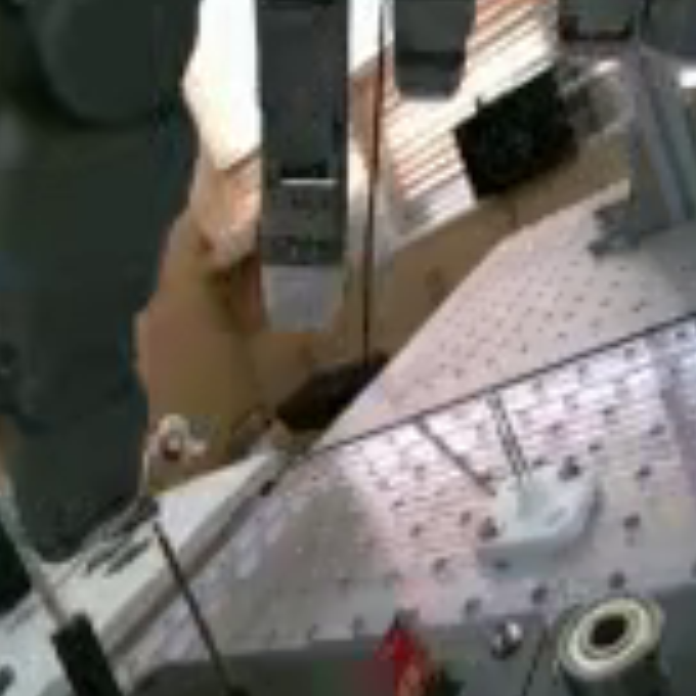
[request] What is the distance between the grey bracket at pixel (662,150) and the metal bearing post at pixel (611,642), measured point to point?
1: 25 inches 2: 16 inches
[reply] 2
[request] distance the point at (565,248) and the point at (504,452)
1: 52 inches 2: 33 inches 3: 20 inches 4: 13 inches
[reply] 4
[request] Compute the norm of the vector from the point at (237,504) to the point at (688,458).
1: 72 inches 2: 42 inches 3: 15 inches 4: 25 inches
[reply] 4
